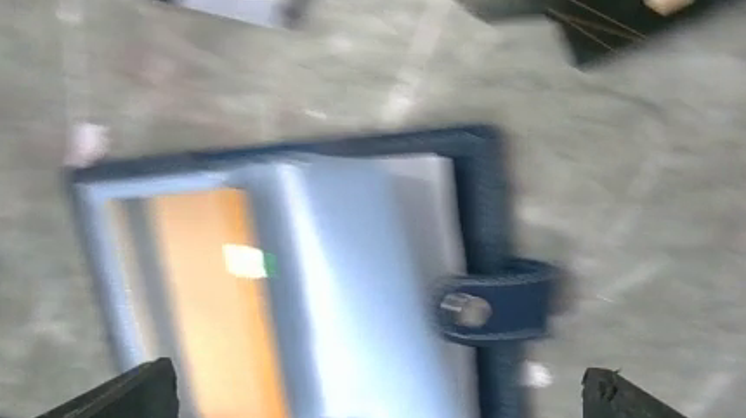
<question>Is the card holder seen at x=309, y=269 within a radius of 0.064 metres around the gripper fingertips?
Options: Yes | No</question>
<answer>No</answer>
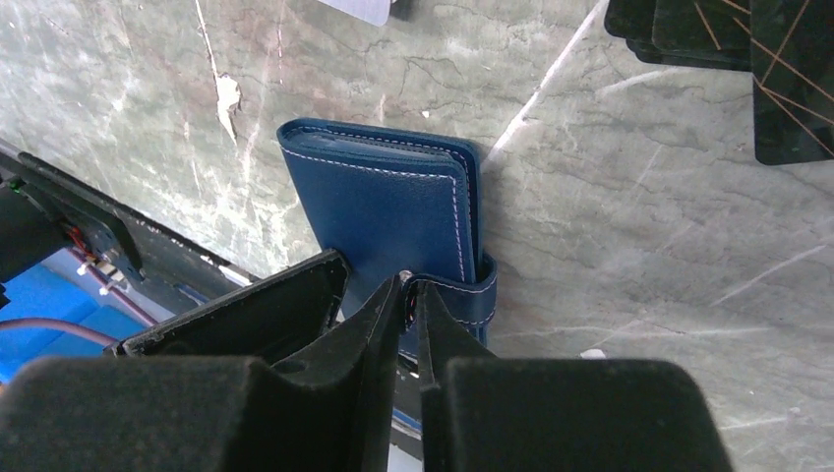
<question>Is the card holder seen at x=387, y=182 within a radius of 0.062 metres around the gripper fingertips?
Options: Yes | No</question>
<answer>Yes</answer>
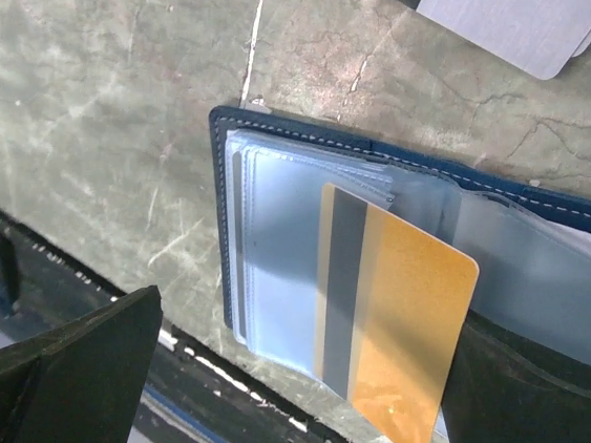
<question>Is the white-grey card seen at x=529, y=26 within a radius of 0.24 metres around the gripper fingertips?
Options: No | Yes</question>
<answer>Yes</answer>
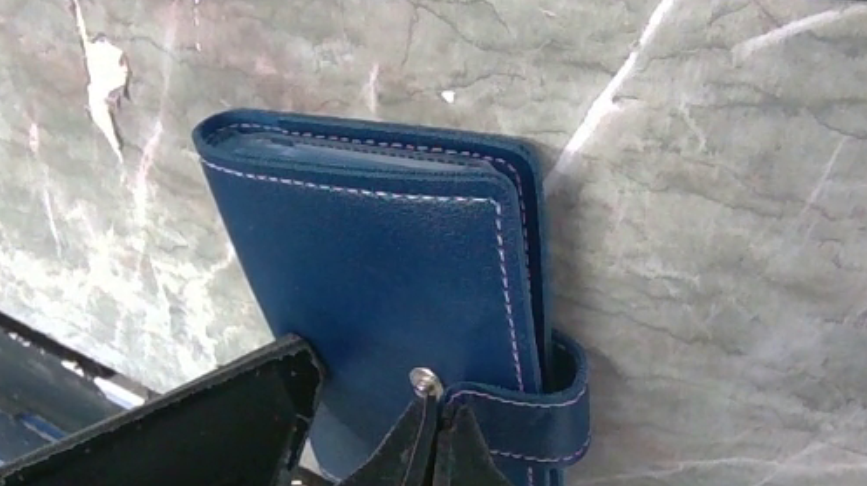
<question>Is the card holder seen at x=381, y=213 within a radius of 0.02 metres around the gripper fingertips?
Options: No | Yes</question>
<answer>No</answer>
